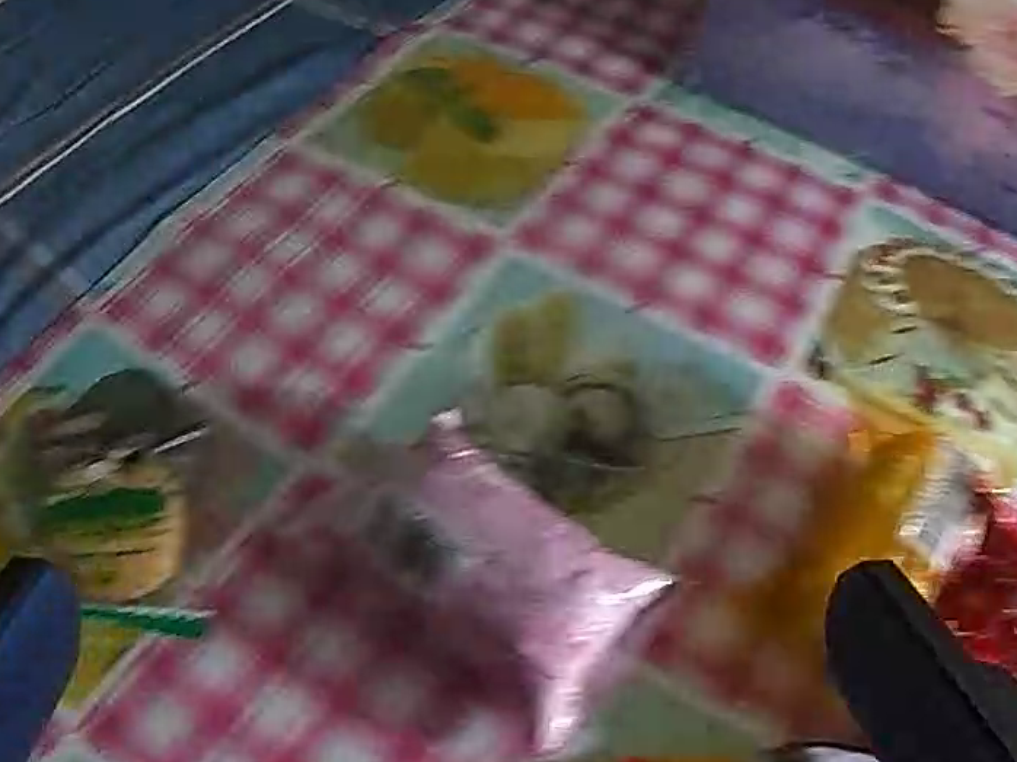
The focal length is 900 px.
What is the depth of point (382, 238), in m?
0.379
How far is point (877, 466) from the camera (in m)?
0.248
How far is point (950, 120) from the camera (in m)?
0.364
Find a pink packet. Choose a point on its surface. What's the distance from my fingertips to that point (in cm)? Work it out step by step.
Where the fingertips would meet: at (444, 544), depth ≈ 13.1 cm
Pink packet: at (510, 570), depth ≈ 24.2 cm
Ahead = object depth − fingertip depth = 24.2 − 13.1 = 11.1 cm
Right of the fingertips ≈ 1.8 cm
Down from the fingertips ≈ 3.8 cm
Distance = √(ahead² + right² + down²) = √(11.1² + 1.8² + 3.8²) = 11.9 cm
